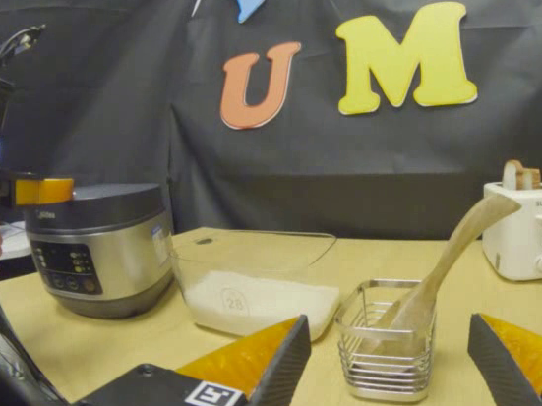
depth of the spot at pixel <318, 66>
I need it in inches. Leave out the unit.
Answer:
32.3
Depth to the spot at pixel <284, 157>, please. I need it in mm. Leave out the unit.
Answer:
898
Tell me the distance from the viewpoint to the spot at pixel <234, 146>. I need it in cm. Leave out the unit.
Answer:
103.3
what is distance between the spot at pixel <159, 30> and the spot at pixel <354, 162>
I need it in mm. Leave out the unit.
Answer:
1150
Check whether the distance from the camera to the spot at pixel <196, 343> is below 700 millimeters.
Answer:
Yes
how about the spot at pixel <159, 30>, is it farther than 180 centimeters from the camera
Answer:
No
